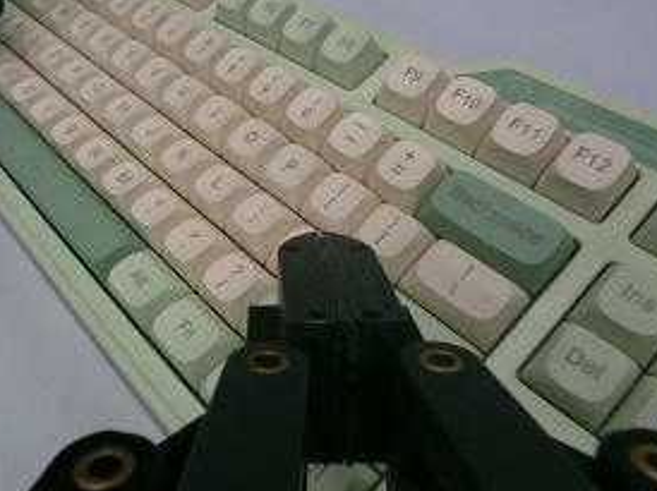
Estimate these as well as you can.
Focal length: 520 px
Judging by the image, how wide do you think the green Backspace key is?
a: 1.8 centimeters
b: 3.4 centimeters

a

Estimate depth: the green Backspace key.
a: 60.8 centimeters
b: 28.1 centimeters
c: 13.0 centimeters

c

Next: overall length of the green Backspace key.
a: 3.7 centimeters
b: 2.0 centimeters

a

